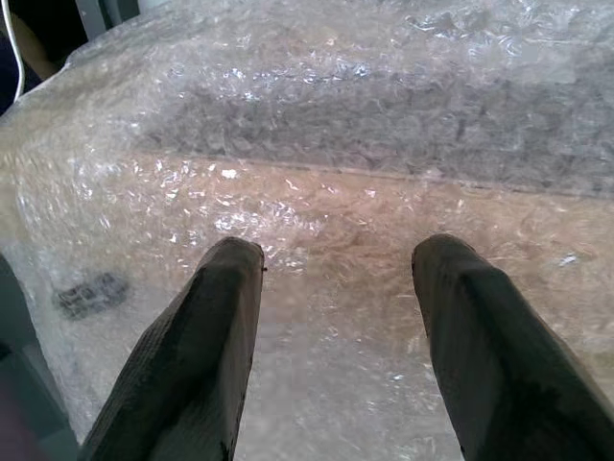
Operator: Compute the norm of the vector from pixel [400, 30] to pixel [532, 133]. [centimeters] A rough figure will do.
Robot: 5 cm
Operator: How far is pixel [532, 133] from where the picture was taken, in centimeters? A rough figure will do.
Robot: 11 cm
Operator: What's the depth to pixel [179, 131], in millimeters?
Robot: 142 mm
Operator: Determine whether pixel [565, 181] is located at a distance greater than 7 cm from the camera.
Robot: yes
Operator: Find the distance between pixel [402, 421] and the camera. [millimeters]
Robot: 127 mm
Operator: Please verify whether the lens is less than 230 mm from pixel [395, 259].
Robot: yes
